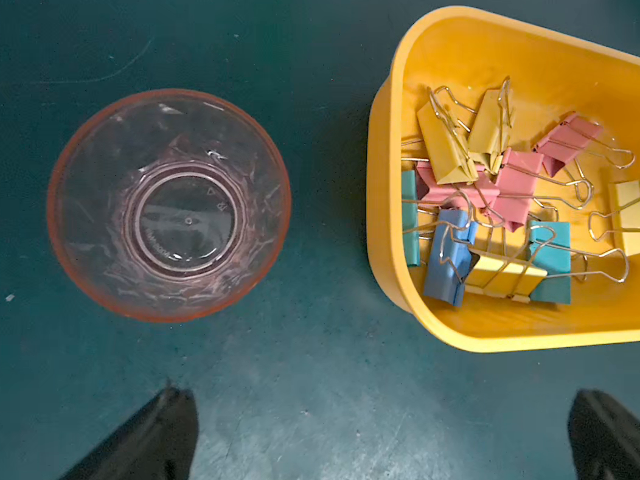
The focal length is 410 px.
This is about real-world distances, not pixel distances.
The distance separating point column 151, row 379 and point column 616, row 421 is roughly 7.6 inches.
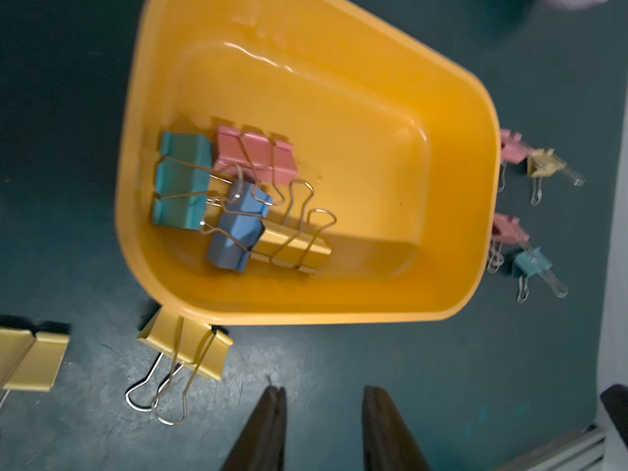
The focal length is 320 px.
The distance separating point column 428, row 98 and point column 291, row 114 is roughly 4.3 inches.
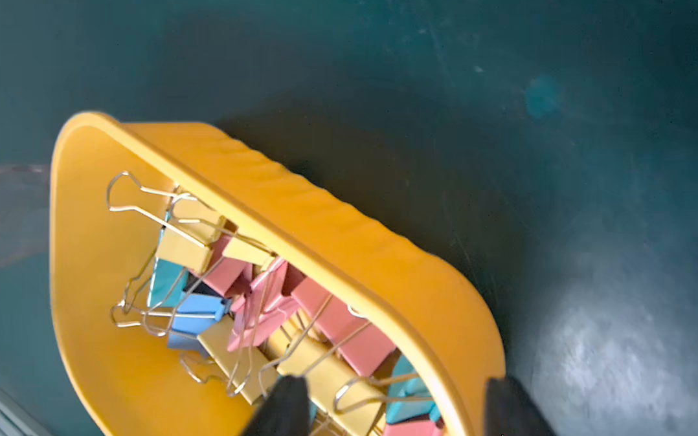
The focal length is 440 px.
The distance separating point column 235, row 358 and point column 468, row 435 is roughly 6.3 inches.
